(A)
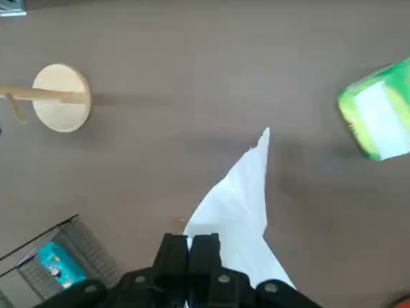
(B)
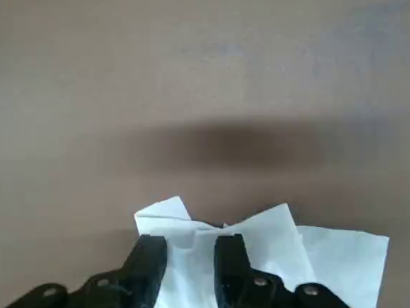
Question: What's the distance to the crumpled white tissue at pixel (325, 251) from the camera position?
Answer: 17 cm

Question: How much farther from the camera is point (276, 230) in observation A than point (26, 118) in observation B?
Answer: 35 cm

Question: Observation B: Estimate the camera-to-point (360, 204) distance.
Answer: 16 cm

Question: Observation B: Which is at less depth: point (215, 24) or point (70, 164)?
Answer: Point (215, 24)

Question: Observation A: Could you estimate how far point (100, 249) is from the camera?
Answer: 66 cm

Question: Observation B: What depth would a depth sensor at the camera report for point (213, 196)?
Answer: 18 cm

